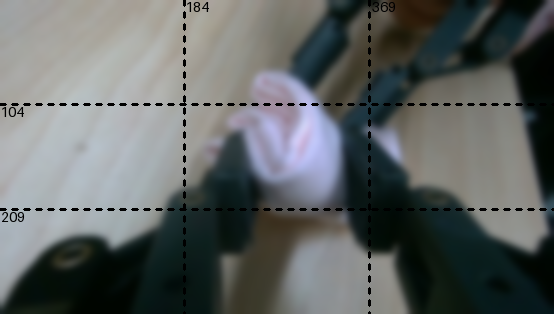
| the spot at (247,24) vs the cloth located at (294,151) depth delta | 91 millimeters |
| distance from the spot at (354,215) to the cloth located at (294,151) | 27 millimeters |
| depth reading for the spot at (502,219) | 153 millimeters |
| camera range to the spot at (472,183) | 160 millimeters |
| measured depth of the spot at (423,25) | 170 millimeters |
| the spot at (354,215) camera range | 85 millimeters |
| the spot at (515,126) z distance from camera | 197 millimeters |
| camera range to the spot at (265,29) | 178 millimeters |
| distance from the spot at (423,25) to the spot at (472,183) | 98 millimeters |
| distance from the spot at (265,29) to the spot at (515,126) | 185 millimeters |
